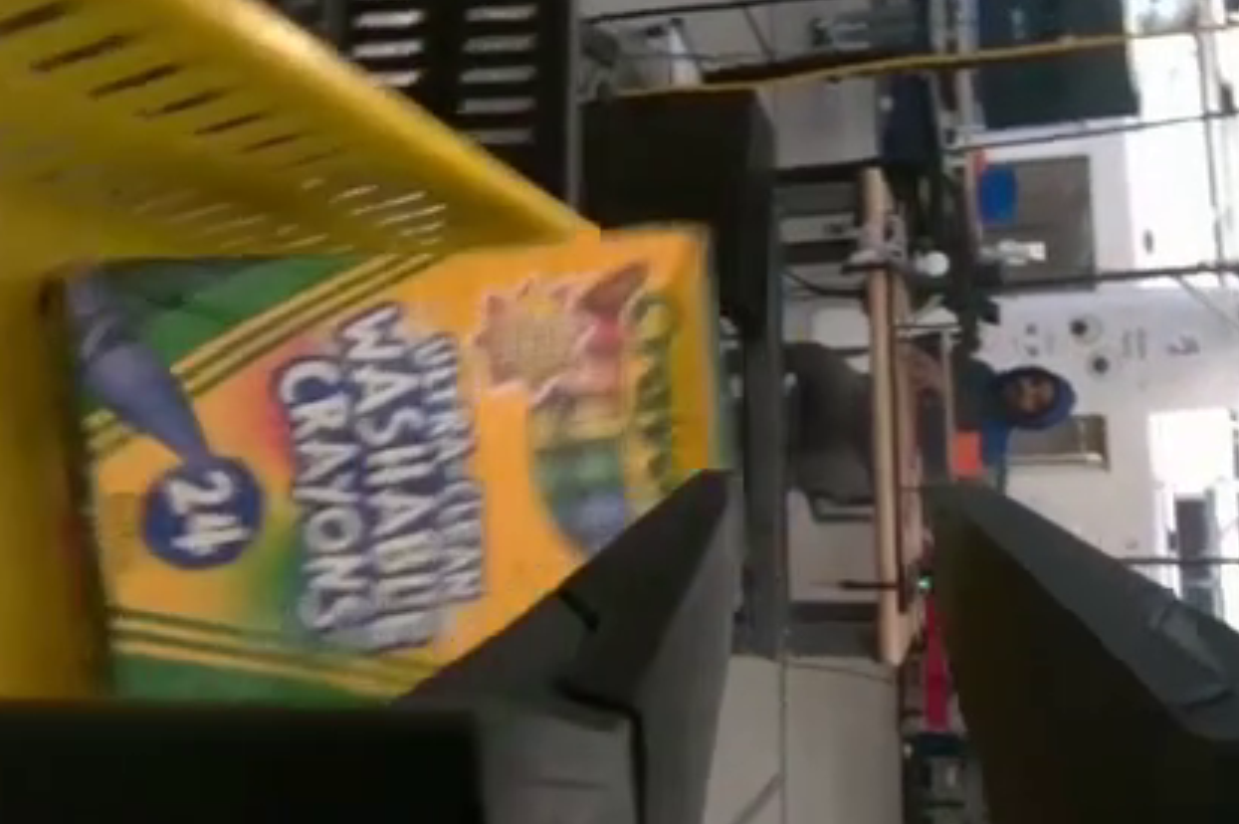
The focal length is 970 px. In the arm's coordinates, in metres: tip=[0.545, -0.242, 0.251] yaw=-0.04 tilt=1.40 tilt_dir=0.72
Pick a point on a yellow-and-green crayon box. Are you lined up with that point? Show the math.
Yellow-and-green crayon box: at (380, 485)
Where the gripper would land if lowered vertically: (47, 546)
Offset right in the image: about 0.020 m
Offset up in the image: about 0.012 m
Image right, in the arm's axes = (cos(yaw), sin(yaw)) = (cos(-0.04), sin(-0.04)) = (0.999, -0.040)
Image up, in the arm's axes = (-sin(yaw), cos(yaw)) = (0.040, 0.999)
Move = offset right * image right + offset up * image up = 0.020 * (0.999, -0.040) + 0.012 * (0.040, 0.999) = (0.020, 0.011) m
Target = tip + move = (0.545, -0.242) + (0.020, 0.011) = (0.565, -0.231) m
Length of the move = sqrt(0.020^2 + 0.011^2) = 0.023 m
Lined up (within 0.02 m)? 0.023 >= 0.02, so no
